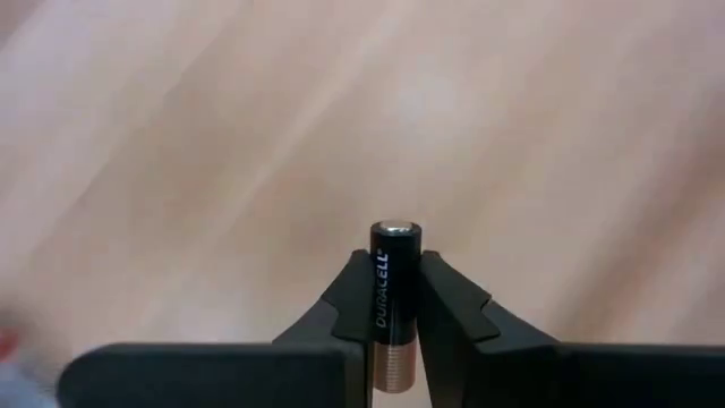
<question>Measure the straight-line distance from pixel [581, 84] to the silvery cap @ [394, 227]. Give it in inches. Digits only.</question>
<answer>4.3</answer>
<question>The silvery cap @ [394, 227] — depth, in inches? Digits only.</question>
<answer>3.8</answer>
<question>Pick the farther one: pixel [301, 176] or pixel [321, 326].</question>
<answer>pixel [301, 176]</answer>
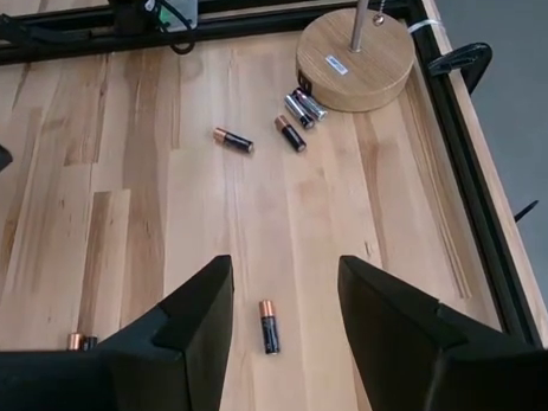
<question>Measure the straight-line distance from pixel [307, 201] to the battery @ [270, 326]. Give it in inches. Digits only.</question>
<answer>5.4</answer>
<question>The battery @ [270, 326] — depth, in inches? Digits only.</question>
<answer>14.3</answer>
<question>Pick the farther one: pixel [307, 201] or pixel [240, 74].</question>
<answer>pixel [240, 74]</answer>
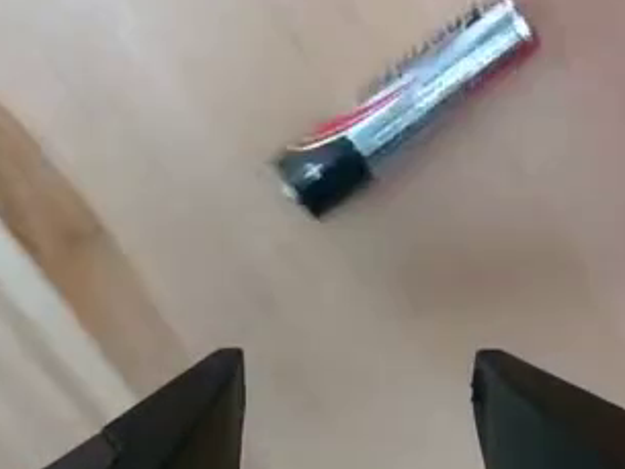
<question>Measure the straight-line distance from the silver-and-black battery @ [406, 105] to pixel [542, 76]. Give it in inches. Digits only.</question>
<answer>1.2</answer>
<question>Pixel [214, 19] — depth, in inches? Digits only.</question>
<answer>5.4</answer>
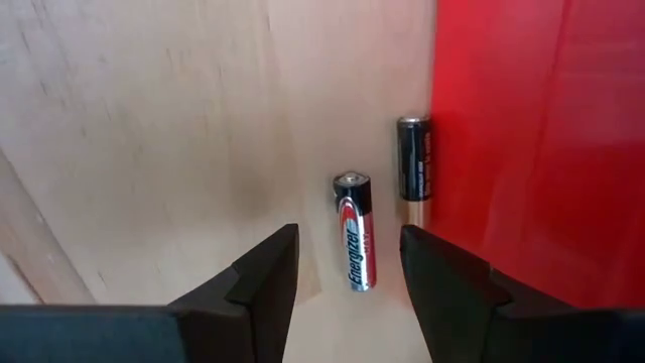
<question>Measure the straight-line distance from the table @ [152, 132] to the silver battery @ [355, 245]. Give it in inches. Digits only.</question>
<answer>3.4</answer>
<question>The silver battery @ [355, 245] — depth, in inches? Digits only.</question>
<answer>5.4</answer>
